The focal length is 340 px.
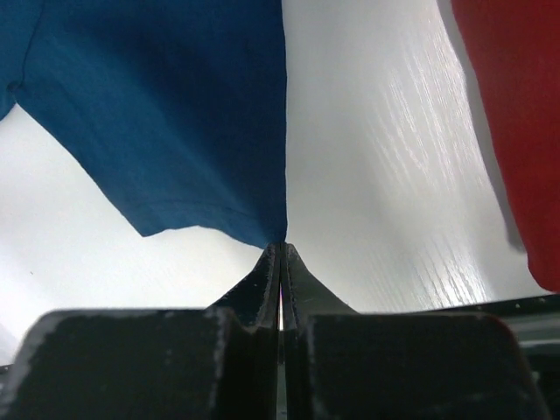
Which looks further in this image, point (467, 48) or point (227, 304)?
point (467, 48)

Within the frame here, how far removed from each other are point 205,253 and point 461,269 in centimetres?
18.1

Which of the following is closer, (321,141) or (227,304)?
(227,304)

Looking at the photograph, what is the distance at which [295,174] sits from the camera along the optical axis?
0.686ft

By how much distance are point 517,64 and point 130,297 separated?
340mm

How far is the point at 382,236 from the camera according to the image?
0.209 m

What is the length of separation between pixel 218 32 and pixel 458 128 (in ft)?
0.428

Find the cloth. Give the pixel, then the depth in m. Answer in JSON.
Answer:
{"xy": [175, 106], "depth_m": 0.199}

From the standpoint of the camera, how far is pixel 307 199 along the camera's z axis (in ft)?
0.703

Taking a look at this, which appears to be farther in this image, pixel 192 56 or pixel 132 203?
pixel 132 203

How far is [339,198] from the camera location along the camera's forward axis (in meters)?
0.206

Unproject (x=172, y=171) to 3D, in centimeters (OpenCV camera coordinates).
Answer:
(-7.4, -2.5, 22.8)

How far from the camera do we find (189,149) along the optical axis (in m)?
0.210

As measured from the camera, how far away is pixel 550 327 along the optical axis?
0.654 feet

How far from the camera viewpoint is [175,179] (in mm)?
231

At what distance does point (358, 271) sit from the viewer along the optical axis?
0.742 ft

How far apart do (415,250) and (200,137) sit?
0.483 feet

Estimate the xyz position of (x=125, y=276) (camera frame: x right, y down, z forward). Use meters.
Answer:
(-0.147, 0.063, 0.314)
